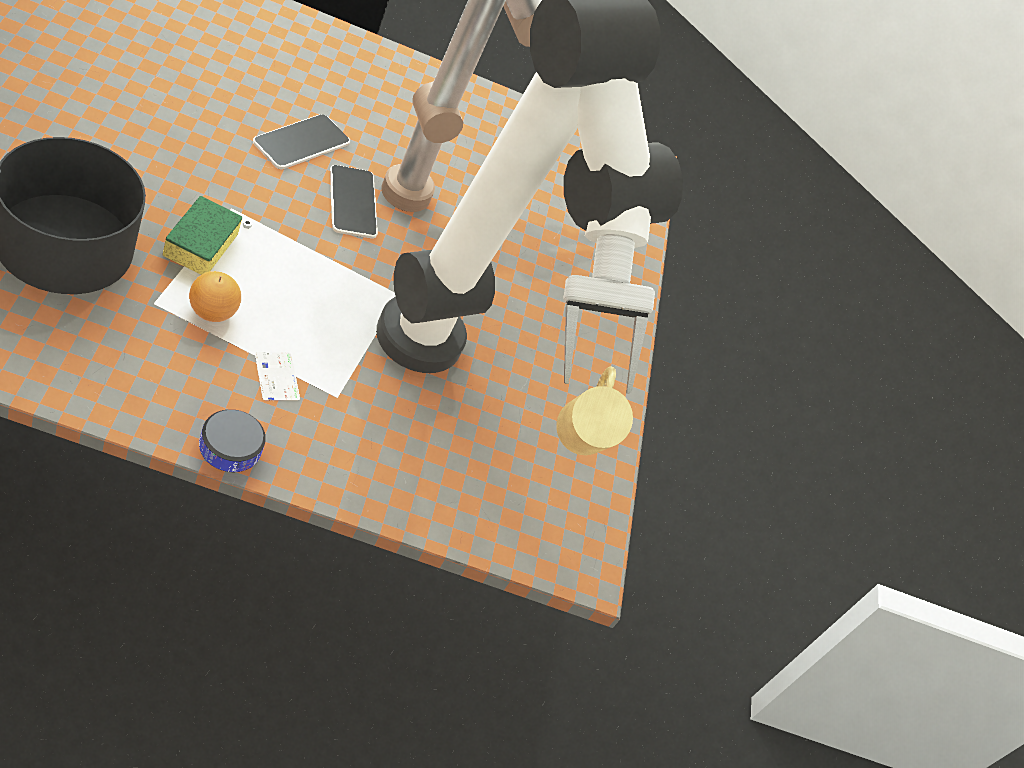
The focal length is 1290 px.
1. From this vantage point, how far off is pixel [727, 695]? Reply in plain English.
I'd estimate 2.85 m.
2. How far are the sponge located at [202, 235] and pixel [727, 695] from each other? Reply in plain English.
~1.61 m
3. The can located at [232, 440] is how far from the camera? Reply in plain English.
Depth: 1.72 m.
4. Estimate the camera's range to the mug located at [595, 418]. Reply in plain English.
The depth is 1.55 m.
